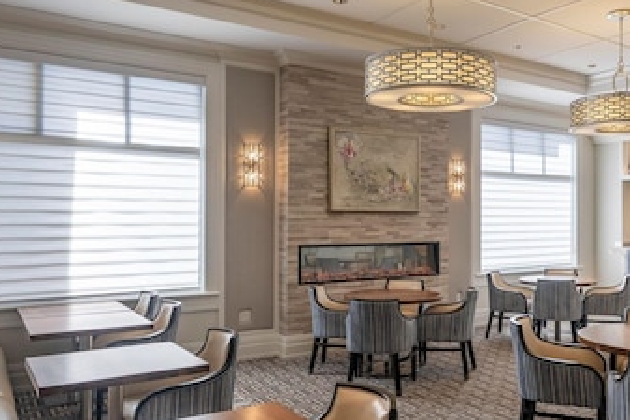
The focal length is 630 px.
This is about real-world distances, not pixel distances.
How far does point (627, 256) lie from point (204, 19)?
19.9ft

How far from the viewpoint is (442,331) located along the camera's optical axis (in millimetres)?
5618

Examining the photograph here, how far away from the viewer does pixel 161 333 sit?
15.9 feet

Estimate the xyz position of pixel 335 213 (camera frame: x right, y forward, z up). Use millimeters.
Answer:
(254, 7055, -41)

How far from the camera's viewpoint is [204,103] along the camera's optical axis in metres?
6.68

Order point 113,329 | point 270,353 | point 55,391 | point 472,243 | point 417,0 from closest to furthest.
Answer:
point 55,391 < point 113,329 < point 417,0 < point 270,353 < point 472,243

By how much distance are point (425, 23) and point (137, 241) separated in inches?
139

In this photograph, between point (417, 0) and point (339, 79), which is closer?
point (417, 0)

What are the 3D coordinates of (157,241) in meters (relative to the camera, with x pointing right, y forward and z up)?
(-1.50, 6.54, -0.31)

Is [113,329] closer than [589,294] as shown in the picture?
Yes

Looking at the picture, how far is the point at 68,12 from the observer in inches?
228

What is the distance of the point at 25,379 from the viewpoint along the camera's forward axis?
587cm

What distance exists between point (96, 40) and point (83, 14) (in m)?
0.39

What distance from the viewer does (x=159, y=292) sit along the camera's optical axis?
21.4 feet

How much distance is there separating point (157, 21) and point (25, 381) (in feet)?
10.9

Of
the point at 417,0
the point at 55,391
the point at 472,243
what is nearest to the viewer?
the point at 55,391

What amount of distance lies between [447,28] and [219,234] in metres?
3.12

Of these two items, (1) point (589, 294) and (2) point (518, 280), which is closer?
(1) point (589, 294)

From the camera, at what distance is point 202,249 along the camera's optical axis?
6.67 metres

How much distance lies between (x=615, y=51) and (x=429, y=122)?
2329mm

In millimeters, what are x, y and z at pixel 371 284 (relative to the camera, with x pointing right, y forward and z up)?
(664, 7208, -859)

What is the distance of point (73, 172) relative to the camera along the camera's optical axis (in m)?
6.20

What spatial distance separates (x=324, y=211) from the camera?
698cm
